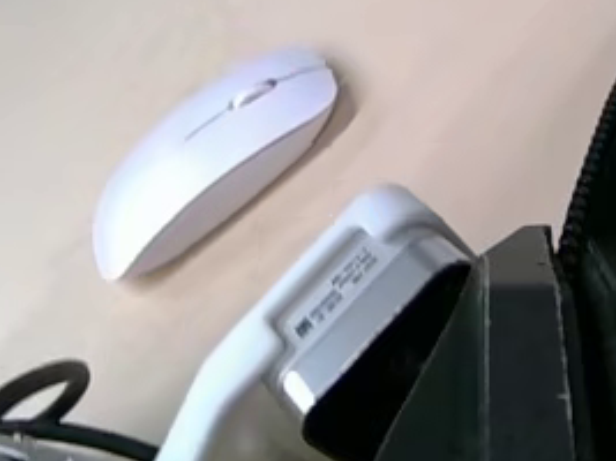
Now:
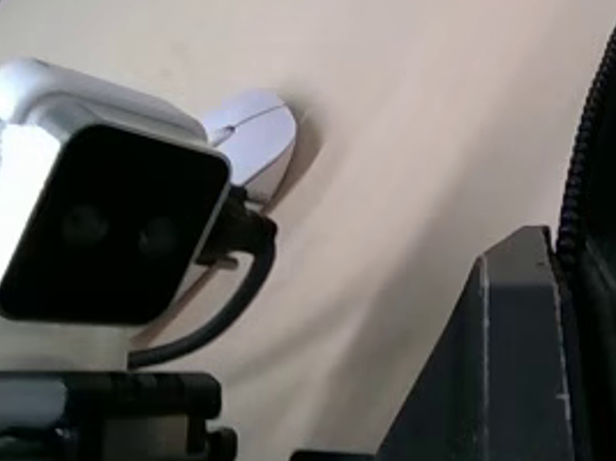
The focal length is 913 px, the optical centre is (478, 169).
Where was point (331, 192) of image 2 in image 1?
[363, 155]
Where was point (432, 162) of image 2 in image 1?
[469, 140]
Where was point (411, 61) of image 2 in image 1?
[457, 40]
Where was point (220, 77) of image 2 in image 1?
[258, 29]
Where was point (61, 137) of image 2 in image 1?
moved
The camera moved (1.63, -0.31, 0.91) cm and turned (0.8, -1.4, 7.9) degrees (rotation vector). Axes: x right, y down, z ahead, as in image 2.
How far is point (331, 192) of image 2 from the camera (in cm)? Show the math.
Match in image 1: (363, 155)
Lens distortion: small
Without the rotation = (363, 155) rotated by (-0.8, 1.4, -7.9) degrees = (386, 182)
Disparity in x = 386 − 331 = 55 px
Pixels from centre = 386 − 478 = -92 px
Depth = (focal length × move right − pixels from centre × move ahead) ÷ disparity = (913 × 1.63 − (-92) × 0.91) ÷ 55 = (1488.19 − (-83.72)) ÷ 55 = 1571.91 ÷ 55 = 28.6 cm
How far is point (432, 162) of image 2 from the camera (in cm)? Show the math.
Match in image 1: (469, 140)
Lens distortion: small
Without the rotation = (469, 140) rotated by (-0.8, 1.4, -7.9) degrees = (488, 153)
Disparity in x = 488 − 432 = 56 px
Pixels from centre = 488 − 478 = 10 px
Depth = (focal length × move right − pixels from centre × move ahead) ÷ disparity = (913 × 1.63 − 10 × 0.91) ÷ 56 = (1488.19 − 9.1) ÷ 56 = 1479.09 ÷ 56 = 26.4 cm
